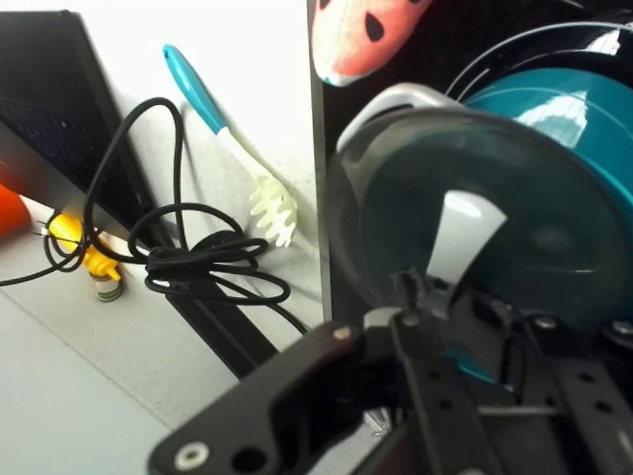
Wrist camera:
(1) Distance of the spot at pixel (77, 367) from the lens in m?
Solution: 0.629 meters.
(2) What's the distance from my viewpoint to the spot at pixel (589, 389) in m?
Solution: 0.089 meters.
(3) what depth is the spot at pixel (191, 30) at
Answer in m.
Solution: 0.334 meters.
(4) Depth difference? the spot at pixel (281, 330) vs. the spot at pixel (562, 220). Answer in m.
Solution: 0.344 meters.
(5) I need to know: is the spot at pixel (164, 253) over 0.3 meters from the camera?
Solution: Yep.
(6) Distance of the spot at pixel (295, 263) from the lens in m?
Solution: 0.406 meters.
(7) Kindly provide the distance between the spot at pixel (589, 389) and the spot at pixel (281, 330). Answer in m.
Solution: 0.407 meters.
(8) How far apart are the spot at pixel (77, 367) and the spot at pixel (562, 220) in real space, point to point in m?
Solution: 0.638 meters.
